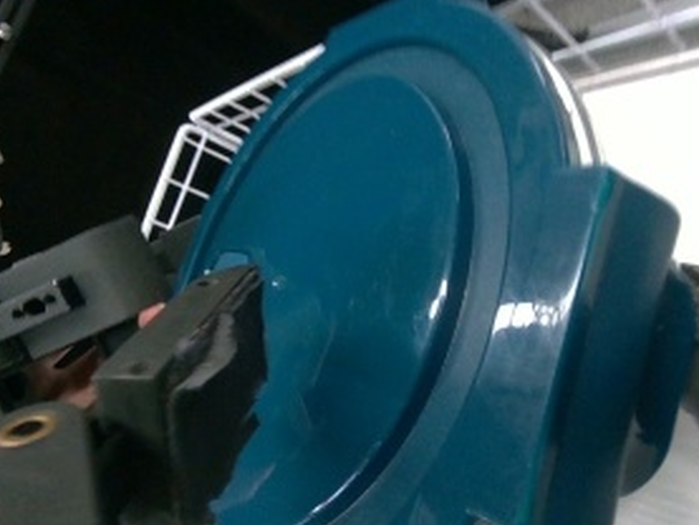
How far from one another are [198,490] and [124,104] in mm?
1214

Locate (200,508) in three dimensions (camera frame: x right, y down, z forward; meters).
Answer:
(-0.019, 0.032, 0.074)

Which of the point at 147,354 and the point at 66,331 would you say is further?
the point at 66,331

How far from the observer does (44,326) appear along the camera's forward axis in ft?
0.480

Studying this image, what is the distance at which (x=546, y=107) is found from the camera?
86 millimetres

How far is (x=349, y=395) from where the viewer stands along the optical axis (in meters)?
0.101

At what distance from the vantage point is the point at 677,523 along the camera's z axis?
26.1cm

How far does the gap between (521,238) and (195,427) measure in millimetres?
49

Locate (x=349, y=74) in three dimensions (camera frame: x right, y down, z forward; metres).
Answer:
(0.000, -0.051, 0.150)

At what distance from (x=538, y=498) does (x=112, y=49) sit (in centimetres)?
125.7

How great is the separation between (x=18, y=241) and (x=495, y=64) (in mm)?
1130

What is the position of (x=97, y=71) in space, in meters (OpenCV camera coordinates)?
(-0.479, -0.366, 1.118)

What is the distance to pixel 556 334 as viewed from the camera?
0.062 metres

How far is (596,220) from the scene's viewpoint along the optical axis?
0.060 meters

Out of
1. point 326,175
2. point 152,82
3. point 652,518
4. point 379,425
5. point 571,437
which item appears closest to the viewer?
point 571,437

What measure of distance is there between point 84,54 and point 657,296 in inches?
48.55

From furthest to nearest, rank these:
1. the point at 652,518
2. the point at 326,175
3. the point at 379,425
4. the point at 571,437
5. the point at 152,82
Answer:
the point at 152,82, the point at 652,518, the point at 326,175, the point at 379,425, the point at 571,437

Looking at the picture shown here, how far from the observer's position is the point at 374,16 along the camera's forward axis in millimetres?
146

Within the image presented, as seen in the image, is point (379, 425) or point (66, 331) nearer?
point (379, 425)

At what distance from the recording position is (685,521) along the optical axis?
258 mm

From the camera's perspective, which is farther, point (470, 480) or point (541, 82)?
point (541, 82)

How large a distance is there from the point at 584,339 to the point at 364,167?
0.076m

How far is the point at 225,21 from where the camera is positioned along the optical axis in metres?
1.262
